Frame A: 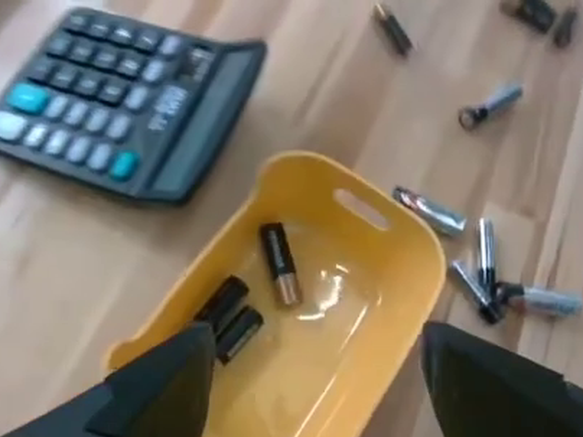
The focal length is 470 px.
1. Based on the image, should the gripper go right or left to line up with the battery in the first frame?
right
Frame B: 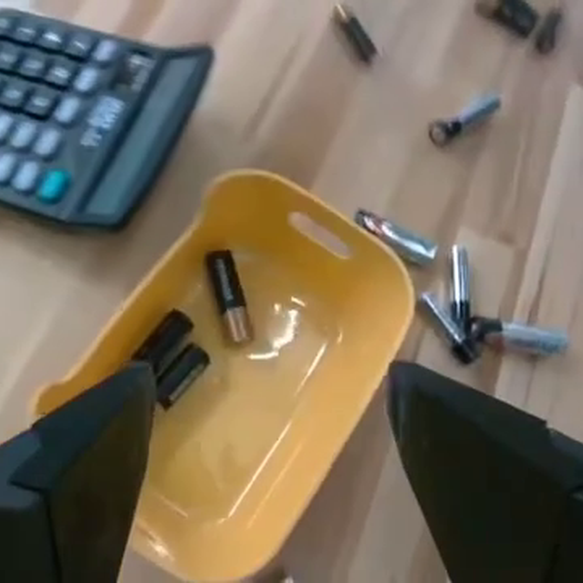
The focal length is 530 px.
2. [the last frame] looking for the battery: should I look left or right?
right
